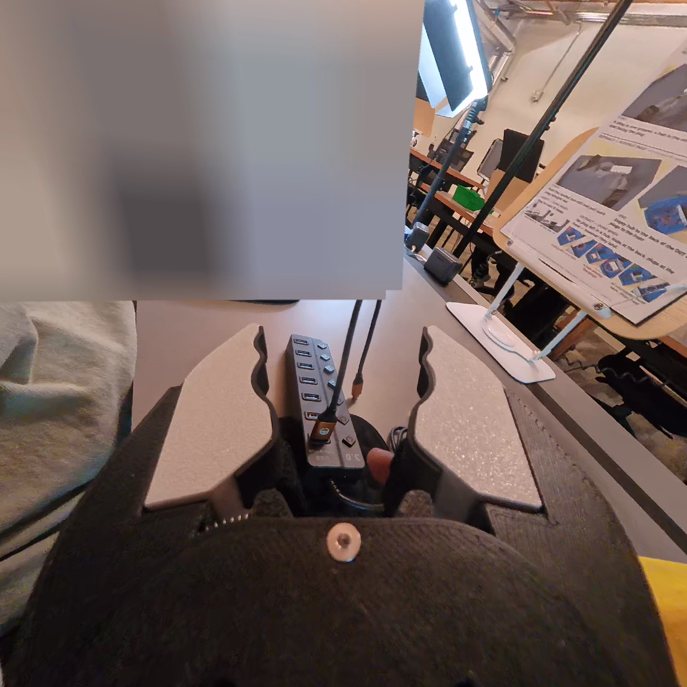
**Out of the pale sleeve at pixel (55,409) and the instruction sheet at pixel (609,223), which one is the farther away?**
instruction sheet

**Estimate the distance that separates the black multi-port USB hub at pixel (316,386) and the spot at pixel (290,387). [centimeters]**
4

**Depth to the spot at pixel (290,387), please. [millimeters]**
286

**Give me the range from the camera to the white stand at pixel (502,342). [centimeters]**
58

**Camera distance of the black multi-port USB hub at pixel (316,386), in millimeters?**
264

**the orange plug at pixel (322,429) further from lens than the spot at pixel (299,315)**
Nope

